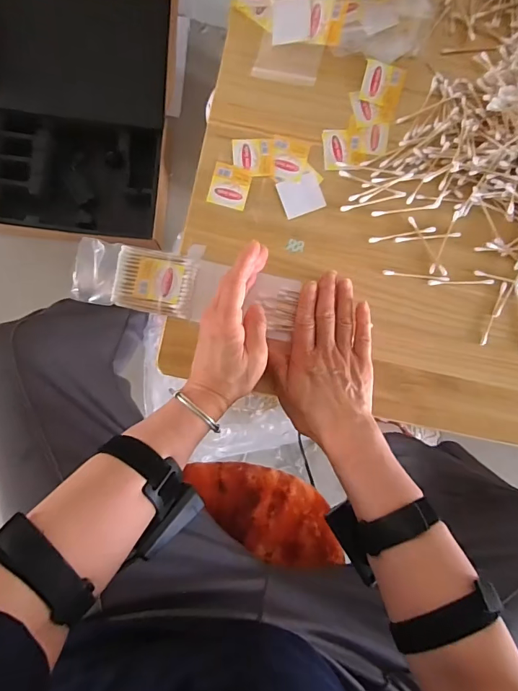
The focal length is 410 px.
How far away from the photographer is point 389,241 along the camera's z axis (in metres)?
0.45

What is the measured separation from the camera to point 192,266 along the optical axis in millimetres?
424

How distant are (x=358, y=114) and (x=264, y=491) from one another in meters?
0.45

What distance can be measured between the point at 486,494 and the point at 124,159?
0.98 meters

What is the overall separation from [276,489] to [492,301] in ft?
1.08

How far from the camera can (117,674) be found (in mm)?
331

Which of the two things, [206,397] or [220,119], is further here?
[220,119]

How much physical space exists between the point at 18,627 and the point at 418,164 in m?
0.52

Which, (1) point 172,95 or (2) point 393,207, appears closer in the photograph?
(2) point 393,207

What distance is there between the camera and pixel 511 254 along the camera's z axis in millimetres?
453

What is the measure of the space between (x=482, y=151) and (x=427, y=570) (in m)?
0.41

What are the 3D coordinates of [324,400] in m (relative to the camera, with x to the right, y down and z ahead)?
(0.062, 0.052, 0.387)

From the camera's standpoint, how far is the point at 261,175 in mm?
442

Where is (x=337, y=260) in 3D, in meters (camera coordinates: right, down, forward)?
(0.084, -0.092, 0.442)

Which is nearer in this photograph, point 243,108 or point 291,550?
point 243,108

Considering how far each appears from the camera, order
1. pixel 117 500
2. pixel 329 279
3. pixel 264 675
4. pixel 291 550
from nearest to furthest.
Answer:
pixel 117 500
pixel 264 675
pixel 329 279
pixel 291 550

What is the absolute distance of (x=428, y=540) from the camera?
1.067 ft

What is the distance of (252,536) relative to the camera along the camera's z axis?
494 millimetres

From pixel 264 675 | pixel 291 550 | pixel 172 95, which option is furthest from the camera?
pixel 172 95

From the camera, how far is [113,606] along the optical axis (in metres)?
0.38

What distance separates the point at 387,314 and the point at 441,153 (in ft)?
0.60

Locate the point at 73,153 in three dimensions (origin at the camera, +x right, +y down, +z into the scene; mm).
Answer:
(-448, -464, 994)

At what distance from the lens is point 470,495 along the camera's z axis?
603 mm
